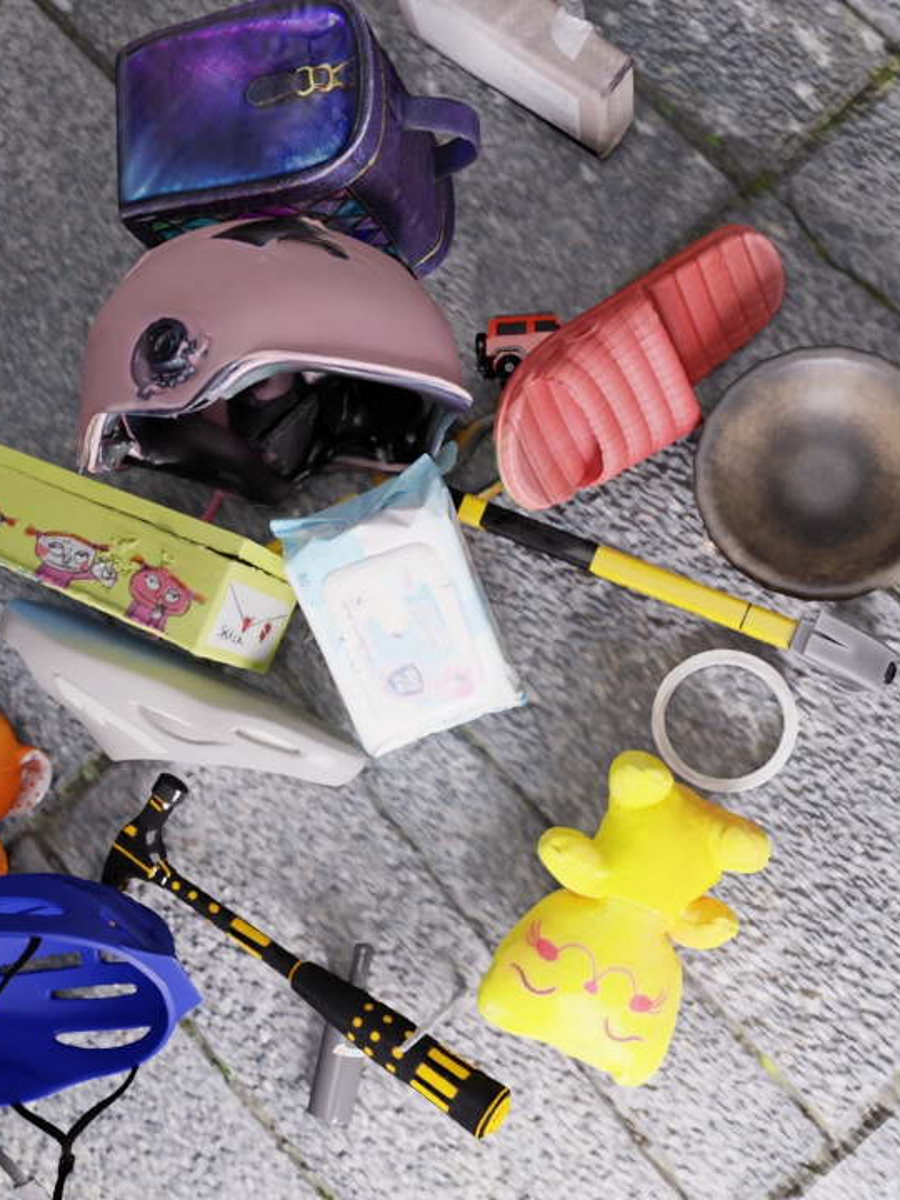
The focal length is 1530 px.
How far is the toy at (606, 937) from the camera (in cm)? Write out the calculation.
Edge pixels: (661, 760), (521, 1037)
Physical size across the line of sight ~ 19.5 cm
Size in the image = sqrt((661 - 521)**2 + (1037 - 760)**2) = 310 px
Distance = focal length * physical size / size in the image = 1530 * 19.5 / 310 = 96.2 cm
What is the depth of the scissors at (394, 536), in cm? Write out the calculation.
Edge pixels: (484, 417), (484, 690)
Physical size across the line of sight ~ 18.7 cm
Size in the image = 690 - 417 = 273 px
Distance = focal length * physical size / size in the image = 1530 * 18.7 / 273 = 104.8 cm
